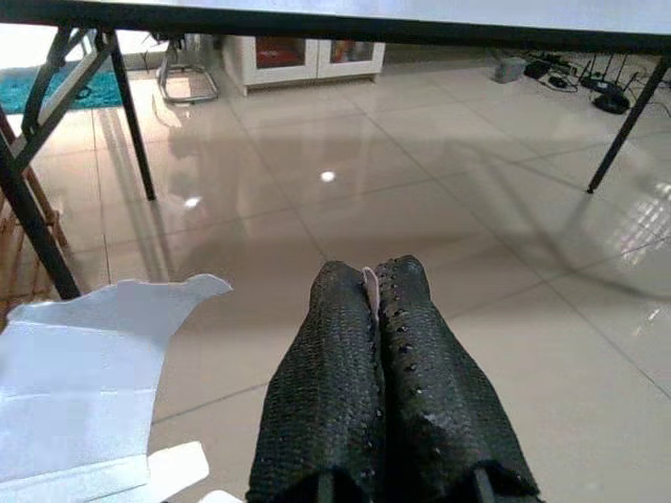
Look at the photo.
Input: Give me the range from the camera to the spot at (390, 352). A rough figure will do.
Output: About 7 cm
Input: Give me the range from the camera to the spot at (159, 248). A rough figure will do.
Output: About 115 cm
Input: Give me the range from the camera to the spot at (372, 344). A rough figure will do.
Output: About 7 cm
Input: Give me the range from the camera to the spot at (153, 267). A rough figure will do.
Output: About 110 cm
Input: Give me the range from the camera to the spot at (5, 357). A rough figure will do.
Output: About 12 cm
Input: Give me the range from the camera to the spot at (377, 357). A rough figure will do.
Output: About 7 cm
